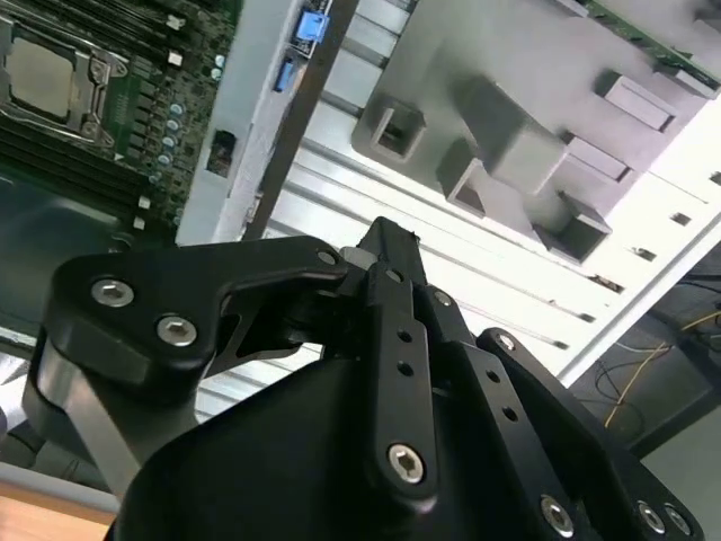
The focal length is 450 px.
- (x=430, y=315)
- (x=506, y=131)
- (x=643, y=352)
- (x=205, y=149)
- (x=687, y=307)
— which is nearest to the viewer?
(x=430, y=315)

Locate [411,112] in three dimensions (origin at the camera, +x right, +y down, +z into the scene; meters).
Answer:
(0.038, -0.112, 0.324)

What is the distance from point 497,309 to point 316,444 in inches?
15.35

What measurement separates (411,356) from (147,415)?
48 mm

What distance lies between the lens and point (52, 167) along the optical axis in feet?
1.146

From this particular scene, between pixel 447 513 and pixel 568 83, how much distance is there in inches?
12.92

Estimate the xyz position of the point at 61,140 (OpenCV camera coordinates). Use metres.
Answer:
(-0.229, -0.097, 0.339)

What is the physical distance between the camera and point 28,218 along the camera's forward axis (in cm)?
33.4

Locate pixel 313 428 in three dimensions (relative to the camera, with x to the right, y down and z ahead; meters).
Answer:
(-0.007, 0.026, 0.072)

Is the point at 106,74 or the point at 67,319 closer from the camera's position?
the point at 67,319

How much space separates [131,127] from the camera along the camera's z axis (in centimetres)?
33.2

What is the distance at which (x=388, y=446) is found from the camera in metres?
0.066

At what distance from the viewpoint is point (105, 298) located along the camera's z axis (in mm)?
73

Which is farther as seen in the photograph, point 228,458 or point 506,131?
point 506,131

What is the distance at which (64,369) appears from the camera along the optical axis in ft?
0.241

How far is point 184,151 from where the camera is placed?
340mm

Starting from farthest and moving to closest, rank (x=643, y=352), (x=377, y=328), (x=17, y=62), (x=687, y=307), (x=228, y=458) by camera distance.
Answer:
(x=643, y=352) → (x=687, y=307) → (x=17, y=62) → (x=377, y=328) → (x=228, y=458)

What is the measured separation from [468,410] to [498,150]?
155 mm

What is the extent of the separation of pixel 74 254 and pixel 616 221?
435 mm

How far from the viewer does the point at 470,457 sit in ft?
0.263

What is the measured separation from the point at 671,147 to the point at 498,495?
376mm

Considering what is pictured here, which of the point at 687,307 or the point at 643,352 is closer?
the point at 687,307

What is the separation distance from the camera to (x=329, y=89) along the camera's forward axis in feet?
1.084
